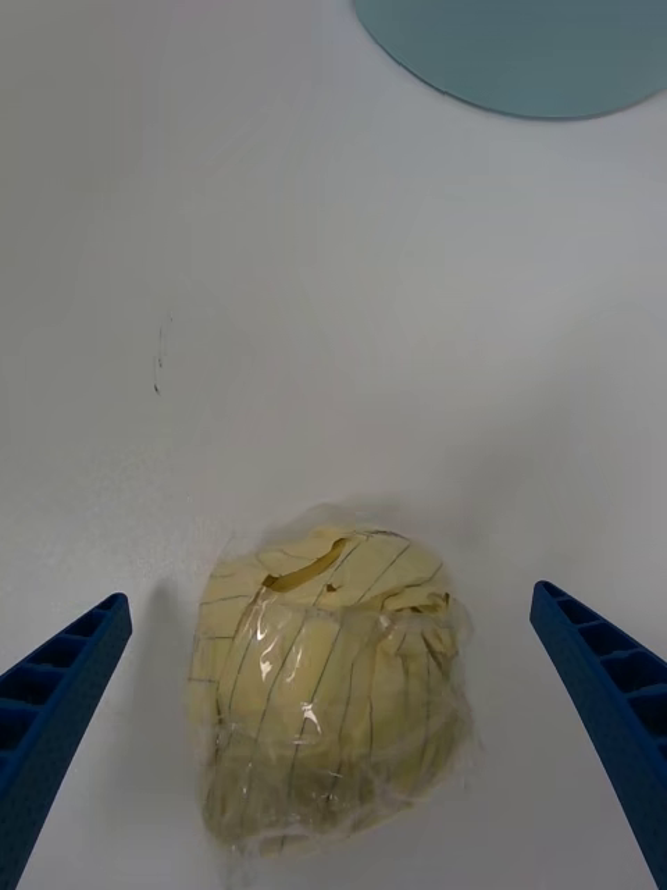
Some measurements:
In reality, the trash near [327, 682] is 54mm wide.
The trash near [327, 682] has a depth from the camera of 95mm.
